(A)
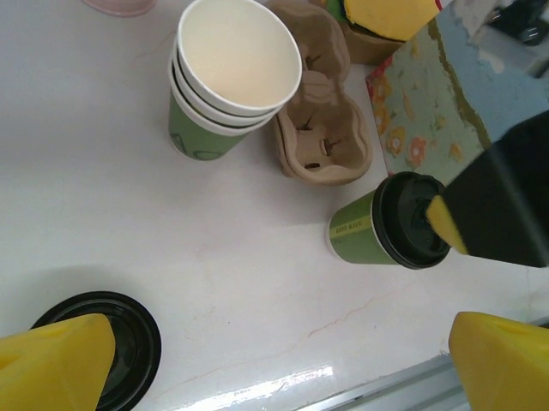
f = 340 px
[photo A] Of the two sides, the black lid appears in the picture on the right.
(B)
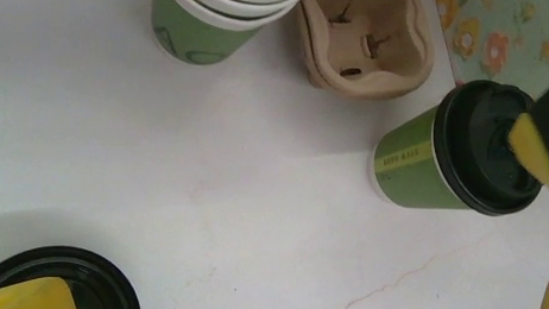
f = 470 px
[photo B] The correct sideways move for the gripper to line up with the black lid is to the right.
